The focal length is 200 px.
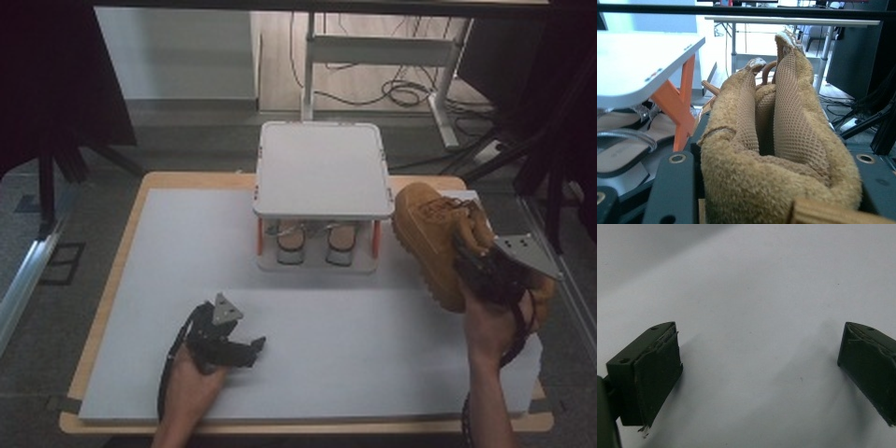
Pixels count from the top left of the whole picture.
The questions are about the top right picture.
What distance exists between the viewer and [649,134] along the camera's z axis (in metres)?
0.334

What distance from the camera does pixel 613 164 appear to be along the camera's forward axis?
0.242 meters

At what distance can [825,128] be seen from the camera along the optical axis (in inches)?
2.85

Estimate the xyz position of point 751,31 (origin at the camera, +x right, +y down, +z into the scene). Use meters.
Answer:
(0.043, -0.693, 1.738)

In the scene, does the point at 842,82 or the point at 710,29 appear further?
the point at 710,29

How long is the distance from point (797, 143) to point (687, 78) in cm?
25.1

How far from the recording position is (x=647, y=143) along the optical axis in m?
0.275

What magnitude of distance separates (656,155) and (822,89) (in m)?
1.967

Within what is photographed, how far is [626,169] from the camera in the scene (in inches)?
9.68

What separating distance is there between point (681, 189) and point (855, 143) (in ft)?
4.927

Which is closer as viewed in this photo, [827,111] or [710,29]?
[827,111]

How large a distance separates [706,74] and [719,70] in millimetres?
424

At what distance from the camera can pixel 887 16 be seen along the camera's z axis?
920 millimetres

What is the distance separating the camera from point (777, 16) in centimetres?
96.1

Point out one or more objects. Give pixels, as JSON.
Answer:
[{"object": "boot", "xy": [777, 140]}]

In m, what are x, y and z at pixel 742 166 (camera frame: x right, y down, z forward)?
(-0.001, 0.016, 0.061)

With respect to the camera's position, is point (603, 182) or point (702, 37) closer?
point (603, 182)

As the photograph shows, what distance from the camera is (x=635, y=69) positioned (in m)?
0.213
